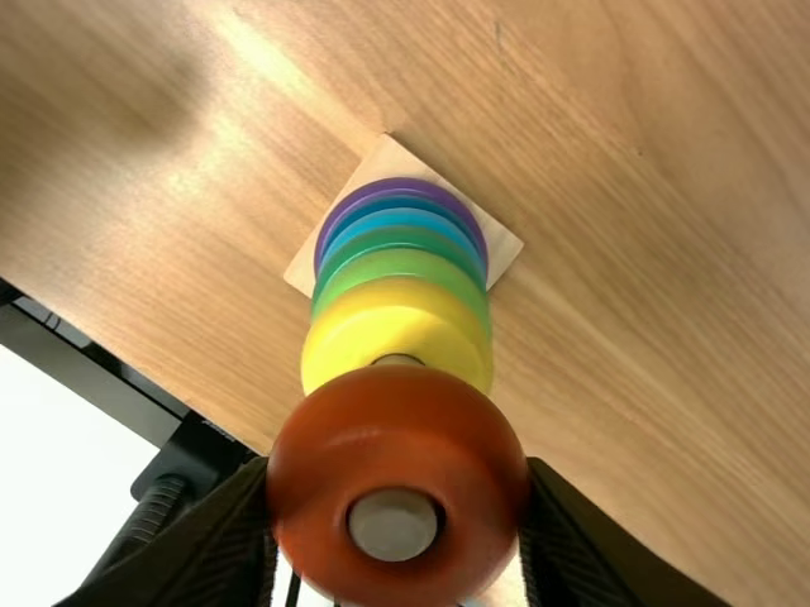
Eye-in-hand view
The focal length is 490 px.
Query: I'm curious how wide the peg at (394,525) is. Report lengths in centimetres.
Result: 1.3 cm
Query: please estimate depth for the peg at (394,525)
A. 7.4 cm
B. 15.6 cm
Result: A. 7.4 cm
